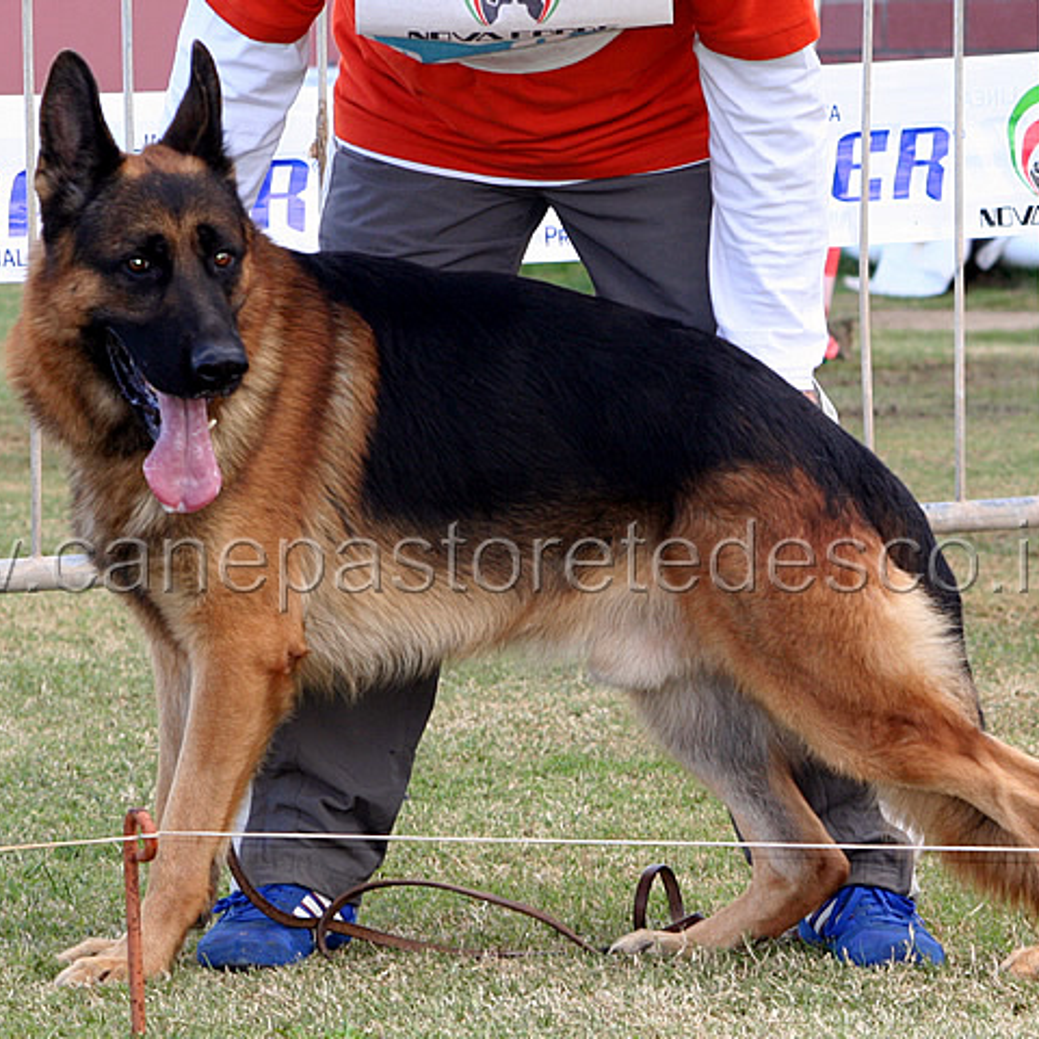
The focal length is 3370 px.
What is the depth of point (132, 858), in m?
4.949
